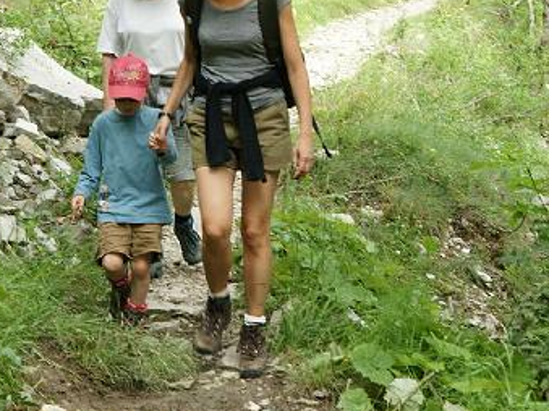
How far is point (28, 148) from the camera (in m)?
7.230
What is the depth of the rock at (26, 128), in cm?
745.1
